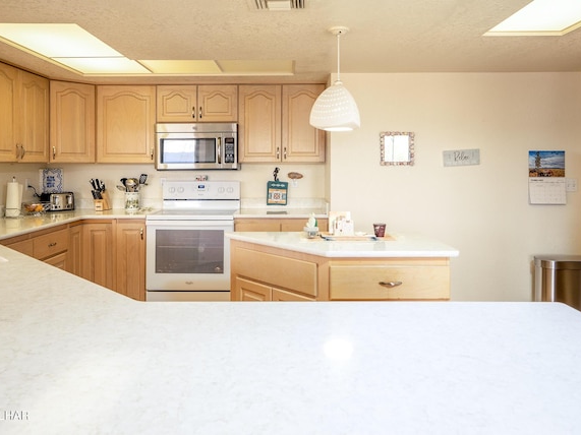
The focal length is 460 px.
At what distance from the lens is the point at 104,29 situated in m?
2.83

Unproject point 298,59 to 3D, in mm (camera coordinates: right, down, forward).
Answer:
(62, -1222, 3531)

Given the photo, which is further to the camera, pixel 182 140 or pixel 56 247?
pixel 182 140

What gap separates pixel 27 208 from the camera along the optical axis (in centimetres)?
415

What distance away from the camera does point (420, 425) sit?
2.11 ft

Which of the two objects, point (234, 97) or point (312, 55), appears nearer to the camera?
point (312, 55)

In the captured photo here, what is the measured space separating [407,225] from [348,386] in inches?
136

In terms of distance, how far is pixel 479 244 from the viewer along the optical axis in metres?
4.07

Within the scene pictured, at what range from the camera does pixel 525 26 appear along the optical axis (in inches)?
120

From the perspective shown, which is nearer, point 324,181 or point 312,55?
point 312,55

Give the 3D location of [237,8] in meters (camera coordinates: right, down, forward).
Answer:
(-0.29, -1.13, 2.47)

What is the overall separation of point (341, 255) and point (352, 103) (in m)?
0.88

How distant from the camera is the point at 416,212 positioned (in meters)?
4.07

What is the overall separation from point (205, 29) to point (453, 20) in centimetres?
150

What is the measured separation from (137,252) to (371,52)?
2669 millimetres

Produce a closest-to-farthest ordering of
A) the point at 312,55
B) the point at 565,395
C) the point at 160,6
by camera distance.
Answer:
the point at 565,395 → the point at 160,6 → the point at 312,55

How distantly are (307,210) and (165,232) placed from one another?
56.0 inches

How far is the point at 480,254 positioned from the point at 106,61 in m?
3.63

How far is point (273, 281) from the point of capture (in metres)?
2.70

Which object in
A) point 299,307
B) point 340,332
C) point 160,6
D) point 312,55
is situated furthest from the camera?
point 312,55

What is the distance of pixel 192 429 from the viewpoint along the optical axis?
63 centimetres

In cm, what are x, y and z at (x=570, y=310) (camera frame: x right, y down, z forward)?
(76, 25, 126)

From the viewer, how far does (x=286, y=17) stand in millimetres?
2607
